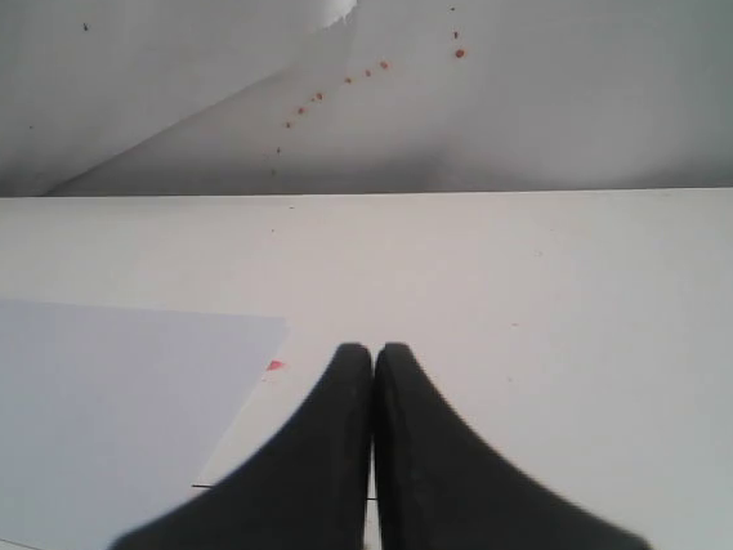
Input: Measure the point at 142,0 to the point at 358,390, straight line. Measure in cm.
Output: 73.0
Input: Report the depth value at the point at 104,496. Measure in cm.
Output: 38.3
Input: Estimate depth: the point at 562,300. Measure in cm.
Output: 49.4
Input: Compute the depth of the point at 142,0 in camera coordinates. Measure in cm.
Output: 70.0
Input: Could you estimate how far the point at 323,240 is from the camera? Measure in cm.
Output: 61.1
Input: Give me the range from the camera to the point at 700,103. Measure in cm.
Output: 62.7
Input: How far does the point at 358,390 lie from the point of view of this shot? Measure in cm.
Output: 9.6
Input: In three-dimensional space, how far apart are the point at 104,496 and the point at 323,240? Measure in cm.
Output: 30.2
